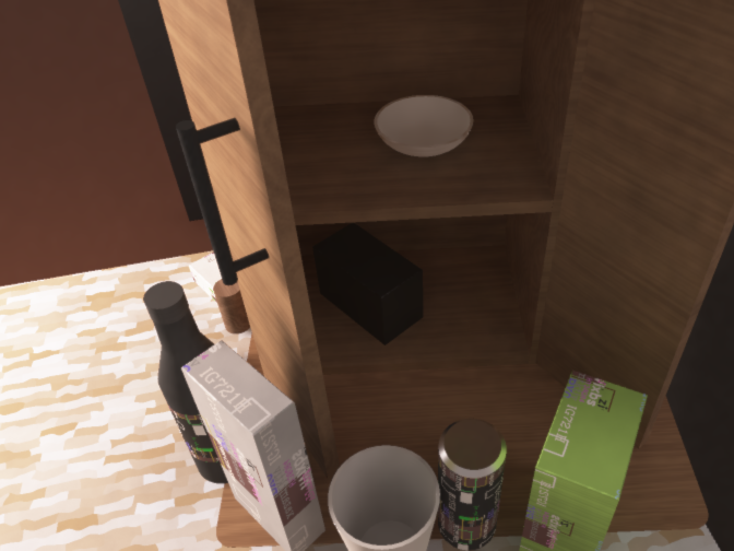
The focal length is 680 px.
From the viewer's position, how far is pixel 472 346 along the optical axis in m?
0.75

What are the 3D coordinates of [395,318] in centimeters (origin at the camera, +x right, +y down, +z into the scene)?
(3.2, 4.7, 74.7)

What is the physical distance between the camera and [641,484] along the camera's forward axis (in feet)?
2.07

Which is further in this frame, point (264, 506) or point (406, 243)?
point (406, 243)

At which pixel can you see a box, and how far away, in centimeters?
(369, 282), 72.5 centimeters

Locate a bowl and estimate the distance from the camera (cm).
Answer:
(424, 125), 67.9 cm

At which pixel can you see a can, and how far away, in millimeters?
[470, 482], 515 millimeters

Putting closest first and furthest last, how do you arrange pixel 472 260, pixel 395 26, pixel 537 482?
pixel 537 482 < pixel 395 26 < pixel 472 260

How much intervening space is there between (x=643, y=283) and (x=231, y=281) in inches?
12.96

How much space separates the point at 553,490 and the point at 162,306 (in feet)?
1.05

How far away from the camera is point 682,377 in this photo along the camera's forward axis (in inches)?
47.88

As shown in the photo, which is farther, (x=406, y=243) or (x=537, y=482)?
(x=406, y=243)

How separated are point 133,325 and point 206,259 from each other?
11.6 centimetres

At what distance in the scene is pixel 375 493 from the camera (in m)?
0.60

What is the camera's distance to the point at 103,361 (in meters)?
0.79

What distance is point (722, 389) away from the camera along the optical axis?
43.09 inches

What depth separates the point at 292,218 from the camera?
0.44m

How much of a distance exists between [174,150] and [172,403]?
5.730ft

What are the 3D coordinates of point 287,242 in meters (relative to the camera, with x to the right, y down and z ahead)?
(-0.052, -0.022, 0.453)

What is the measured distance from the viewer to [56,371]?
0.79 m
